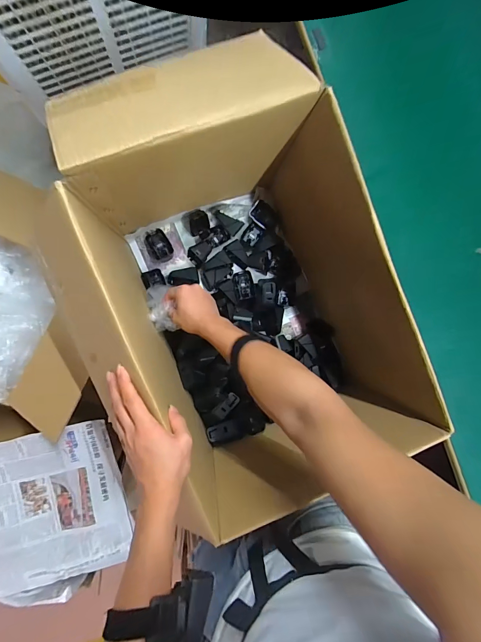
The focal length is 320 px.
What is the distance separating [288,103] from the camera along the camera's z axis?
0.416 metres

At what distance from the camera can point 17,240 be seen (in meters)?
0.914

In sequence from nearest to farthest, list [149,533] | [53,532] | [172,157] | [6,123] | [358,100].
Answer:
[149,533] < [172,157] < [358,100] < [53,532] < [6,123]

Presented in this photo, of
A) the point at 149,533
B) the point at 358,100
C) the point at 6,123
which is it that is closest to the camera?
the point at 149,533

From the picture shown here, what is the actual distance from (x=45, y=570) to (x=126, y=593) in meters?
0.732

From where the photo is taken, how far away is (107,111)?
42.3 centimetres

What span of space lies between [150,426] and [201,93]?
44.0cm

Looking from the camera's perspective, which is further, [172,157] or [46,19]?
[46,19]

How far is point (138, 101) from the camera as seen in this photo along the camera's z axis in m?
0.428

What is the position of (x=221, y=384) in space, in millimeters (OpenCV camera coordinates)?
(-42, 141, 721)

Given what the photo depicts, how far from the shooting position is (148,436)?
1.285 ft

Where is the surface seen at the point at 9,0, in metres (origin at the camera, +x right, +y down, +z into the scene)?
(-0.342, -0.474, 0.476)

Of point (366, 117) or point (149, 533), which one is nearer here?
point (149, 533)

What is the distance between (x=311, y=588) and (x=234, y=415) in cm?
39.6

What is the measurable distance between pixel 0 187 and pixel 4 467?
2.376 feet

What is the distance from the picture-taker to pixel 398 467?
24.7 centimetres

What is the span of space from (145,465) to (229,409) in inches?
14.35

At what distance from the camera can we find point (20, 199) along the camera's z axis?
0.885 m

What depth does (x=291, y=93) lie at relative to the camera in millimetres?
415

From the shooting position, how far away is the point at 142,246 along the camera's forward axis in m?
0.749

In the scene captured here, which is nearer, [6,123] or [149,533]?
[149,533]

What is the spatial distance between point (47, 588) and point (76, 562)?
0.100 meters

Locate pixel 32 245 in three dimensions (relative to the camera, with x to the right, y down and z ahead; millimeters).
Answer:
(-611, -222, 947)
